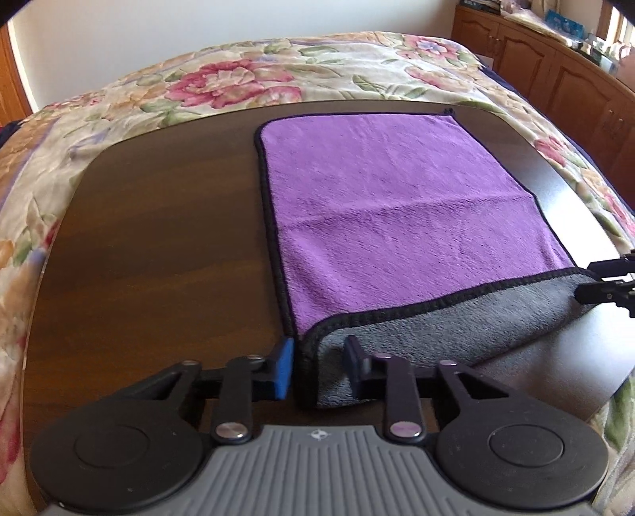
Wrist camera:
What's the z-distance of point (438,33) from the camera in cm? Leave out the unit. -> 121.7
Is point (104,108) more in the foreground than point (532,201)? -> no
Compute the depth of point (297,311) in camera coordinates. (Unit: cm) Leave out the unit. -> 18.4
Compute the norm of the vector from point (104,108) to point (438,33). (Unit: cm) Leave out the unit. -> 177.7
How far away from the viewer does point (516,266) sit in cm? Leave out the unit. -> 21.2
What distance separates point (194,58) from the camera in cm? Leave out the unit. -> 56.3
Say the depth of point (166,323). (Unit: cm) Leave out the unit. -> 17.9
